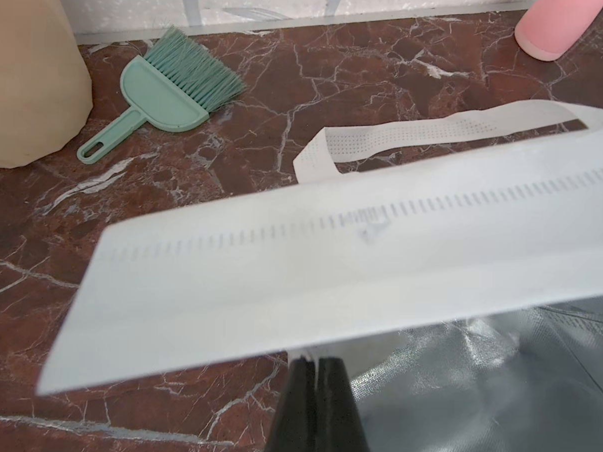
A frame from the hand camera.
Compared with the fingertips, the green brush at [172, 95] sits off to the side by 17.7 cm left.
